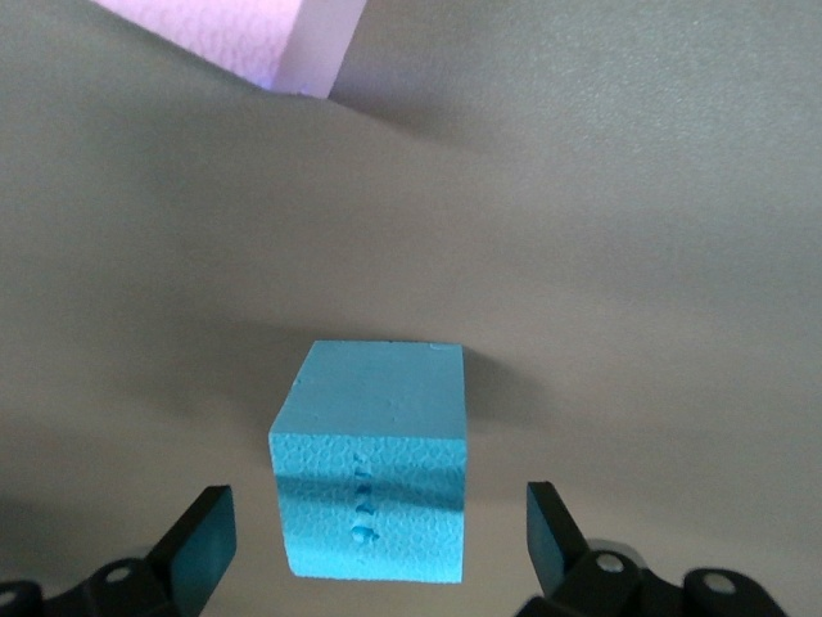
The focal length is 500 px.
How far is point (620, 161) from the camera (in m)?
0.167
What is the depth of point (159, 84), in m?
0.164
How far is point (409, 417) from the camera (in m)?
0.151
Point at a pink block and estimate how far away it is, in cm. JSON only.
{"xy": [287, 45], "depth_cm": 10.5}
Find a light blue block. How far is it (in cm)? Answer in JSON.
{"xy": [366, 437], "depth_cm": 14.3}
